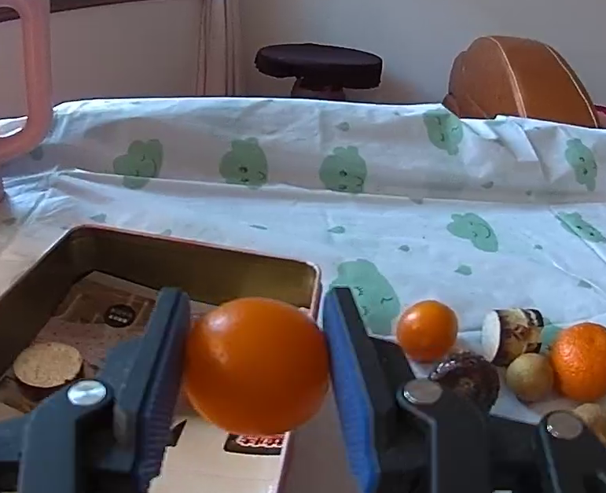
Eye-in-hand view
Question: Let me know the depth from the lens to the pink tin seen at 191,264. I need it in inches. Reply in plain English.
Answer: From the lens, the pink tin seen at 191,264 is about 10.6 in away.

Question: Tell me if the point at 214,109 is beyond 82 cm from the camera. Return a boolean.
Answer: false

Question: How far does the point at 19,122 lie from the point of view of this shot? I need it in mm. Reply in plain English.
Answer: The range from the camera to the point at 19,122 is 366 mm.

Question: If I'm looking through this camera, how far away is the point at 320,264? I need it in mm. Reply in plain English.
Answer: The z-distance from the camera to the point at 320,264 is 332 mm.

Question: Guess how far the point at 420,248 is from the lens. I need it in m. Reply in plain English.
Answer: From the lens, the point at 420,248 is about 0.367 m away.

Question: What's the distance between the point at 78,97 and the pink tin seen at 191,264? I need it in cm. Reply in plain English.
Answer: Measured in 3D, the distance from the point at 78,97 to the pink tin seen at 191,264 is 147.4 cm.

